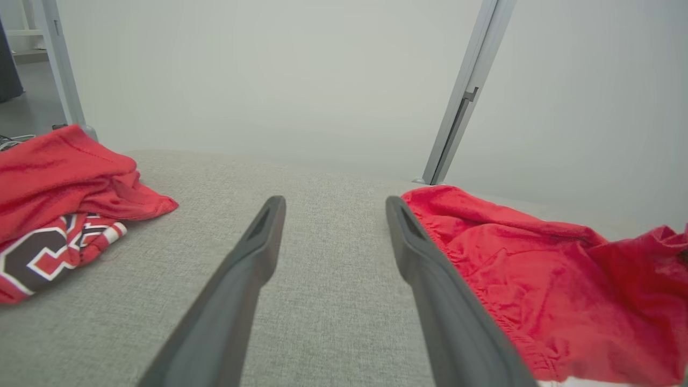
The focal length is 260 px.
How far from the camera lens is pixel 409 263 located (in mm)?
80

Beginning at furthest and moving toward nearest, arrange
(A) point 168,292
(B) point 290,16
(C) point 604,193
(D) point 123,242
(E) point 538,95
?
(C) point 604,193 → (E) point 538,95 → (B) point 290,16 → (D) point 123,242 → (A) point 168,292

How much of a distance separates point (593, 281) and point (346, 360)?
246 millimetres

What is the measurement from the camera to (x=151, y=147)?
2.417 feet

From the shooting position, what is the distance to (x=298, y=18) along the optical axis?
22.49 inches

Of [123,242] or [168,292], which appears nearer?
[168,292]

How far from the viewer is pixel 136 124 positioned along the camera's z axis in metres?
0.708

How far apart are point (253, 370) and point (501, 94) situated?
72.2cm

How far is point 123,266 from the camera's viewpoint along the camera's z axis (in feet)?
0.691

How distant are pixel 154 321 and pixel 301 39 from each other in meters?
0.595

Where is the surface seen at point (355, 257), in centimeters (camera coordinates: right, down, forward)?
(1.1, 7.0, 25.5)

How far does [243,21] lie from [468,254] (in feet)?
2.107

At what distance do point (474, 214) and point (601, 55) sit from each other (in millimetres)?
607

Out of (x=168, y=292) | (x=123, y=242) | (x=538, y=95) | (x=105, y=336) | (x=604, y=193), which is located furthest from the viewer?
(x=604, y=193)

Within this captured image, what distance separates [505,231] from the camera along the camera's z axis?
27.4 cm

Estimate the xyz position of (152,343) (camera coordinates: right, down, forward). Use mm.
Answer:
(-125, 103, 166)

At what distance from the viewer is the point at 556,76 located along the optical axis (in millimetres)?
597

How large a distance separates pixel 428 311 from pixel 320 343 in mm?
145

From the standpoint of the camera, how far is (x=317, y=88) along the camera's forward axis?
2.101ft

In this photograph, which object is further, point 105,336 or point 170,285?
point 170,285

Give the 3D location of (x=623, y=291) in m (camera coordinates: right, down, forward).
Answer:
(0.255, 0.097, 0.226)

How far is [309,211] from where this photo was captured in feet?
1.018

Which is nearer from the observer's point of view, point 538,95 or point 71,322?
point 71,322
